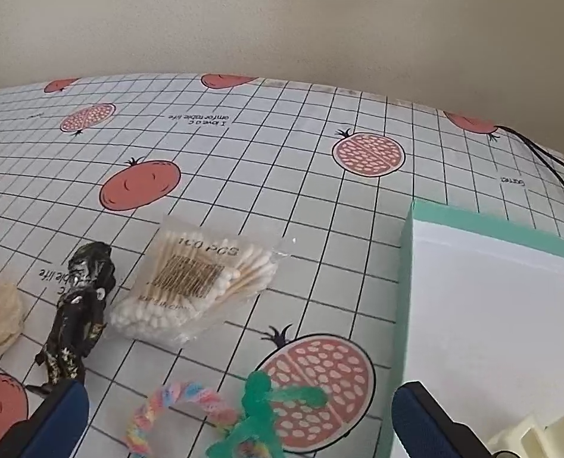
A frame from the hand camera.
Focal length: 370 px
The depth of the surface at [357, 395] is 18 centimeters.
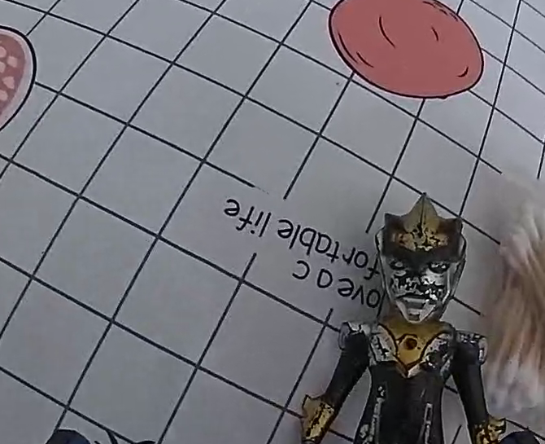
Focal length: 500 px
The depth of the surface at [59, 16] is 17 centimeters.
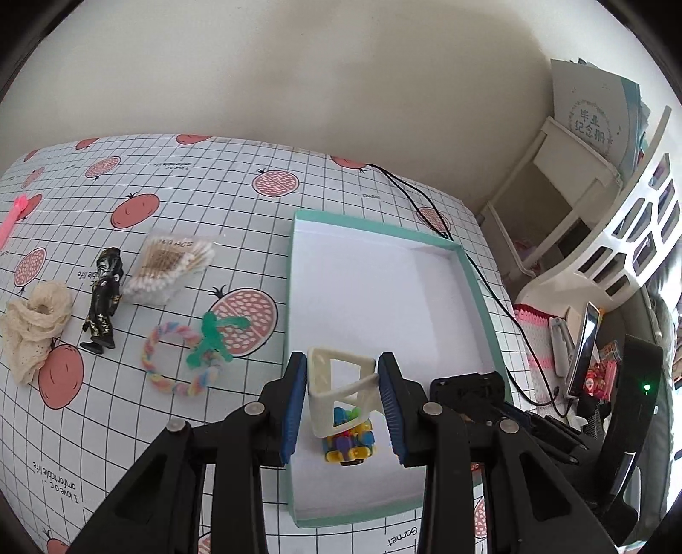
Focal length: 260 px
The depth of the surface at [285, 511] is 14 centimeters.
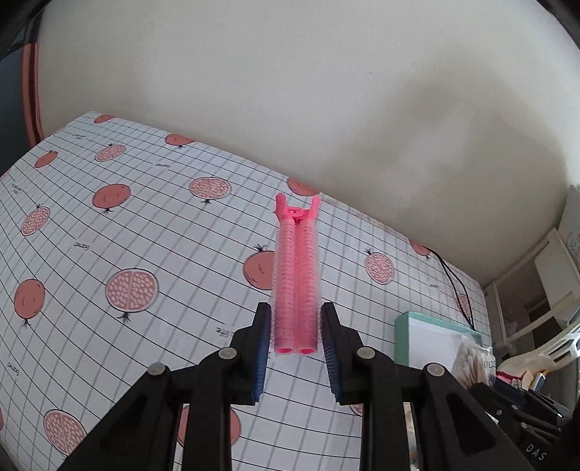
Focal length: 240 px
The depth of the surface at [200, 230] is 32 centimeters.
